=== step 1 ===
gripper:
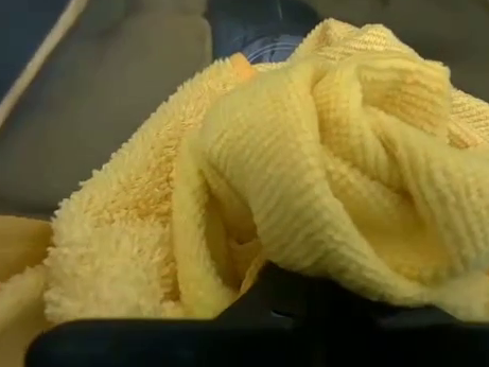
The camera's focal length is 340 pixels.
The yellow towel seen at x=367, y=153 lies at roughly seven centimetres from the camera.
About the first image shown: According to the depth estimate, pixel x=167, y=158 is ten centimetres from the camera.
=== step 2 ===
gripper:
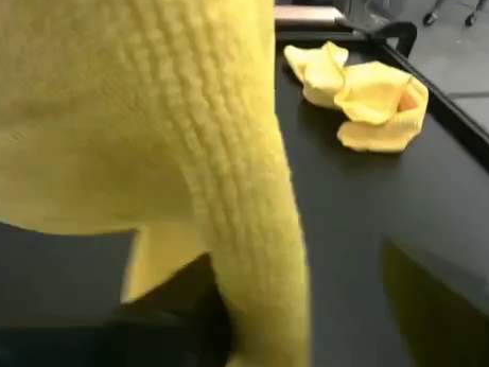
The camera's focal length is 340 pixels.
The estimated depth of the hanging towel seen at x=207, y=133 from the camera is seven centimetres.
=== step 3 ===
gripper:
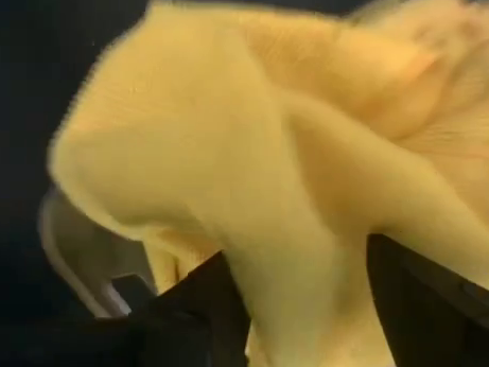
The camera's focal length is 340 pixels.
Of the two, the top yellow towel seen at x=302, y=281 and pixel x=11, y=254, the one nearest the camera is the top yellow towel seen at x=302, y=281.
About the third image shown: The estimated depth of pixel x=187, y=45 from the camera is eleven centimetres.
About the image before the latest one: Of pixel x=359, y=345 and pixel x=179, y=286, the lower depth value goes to pixel x=179, y=286.
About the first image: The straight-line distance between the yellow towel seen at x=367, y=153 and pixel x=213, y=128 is four centimetres.
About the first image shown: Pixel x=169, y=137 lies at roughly ten centimetres from the camera.
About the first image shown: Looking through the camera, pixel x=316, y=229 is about seven centimetres away.
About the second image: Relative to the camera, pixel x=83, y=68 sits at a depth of eight centimetres.
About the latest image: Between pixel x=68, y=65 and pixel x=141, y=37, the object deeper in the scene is pixel x=68, y=65.
